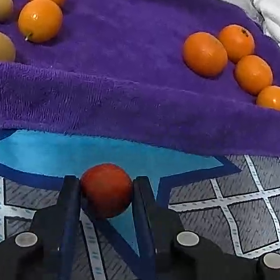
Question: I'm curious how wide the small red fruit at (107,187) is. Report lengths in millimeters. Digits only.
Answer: 20

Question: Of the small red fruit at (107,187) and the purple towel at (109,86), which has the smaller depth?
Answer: small red fruit

